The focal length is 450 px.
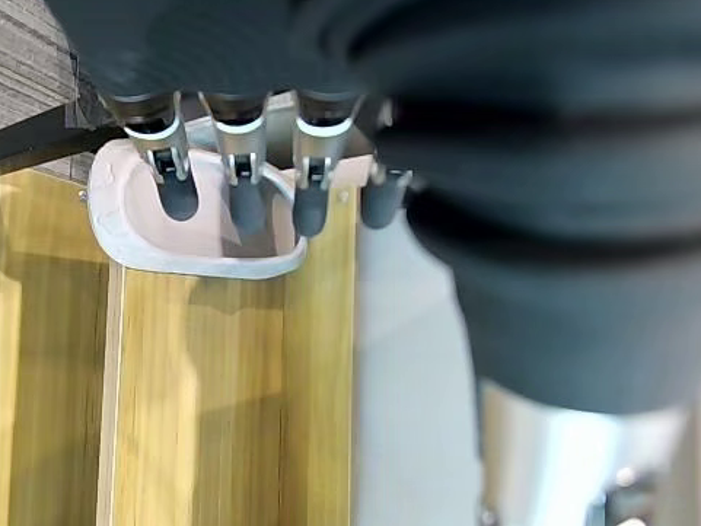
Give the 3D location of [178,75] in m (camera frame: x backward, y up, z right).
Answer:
(-0.079, 0.033, -0.030)

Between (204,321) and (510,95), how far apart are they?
356 millimetres

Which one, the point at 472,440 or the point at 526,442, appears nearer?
the point at 526,442

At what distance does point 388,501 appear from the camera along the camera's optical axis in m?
0.443

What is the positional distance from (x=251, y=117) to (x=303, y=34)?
76mm

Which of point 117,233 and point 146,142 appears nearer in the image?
point 146,142

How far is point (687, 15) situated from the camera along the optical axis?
0.136 ft

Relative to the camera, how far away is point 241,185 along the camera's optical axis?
0.183 m

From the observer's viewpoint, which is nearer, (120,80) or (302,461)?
(120,80)

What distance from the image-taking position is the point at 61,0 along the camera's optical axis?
6.1 cm

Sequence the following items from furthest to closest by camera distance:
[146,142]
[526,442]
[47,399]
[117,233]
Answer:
[47,399] > [117,233] > [146,142] > [526,442]

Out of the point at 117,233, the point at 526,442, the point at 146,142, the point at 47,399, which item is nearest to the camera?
the point at 526,442

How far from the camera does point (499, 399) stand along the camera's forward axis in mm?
67

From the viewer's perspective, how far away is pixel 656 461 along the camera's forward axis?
2.45 inches

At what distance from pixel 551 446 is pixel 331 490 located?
43.6 cm

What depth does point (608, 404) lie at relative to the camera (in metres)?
0.057

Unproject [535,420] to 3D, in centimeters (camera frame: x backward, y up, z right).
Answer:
(-6.3, -2.2, 2.5)

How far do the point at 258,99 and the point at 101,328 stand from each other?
0.425m

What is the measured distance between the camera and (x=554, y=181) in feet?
0.159

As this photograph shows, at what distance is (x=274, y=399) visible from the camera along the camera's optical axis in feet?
1.513

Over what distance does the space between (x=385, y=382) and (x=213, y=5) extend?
43.2 centimetres

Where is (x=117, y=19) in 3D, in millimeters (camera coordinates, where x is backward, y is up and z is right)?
(-65, 35, -34)

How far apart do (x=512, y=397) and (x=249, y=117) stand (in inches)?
4.25
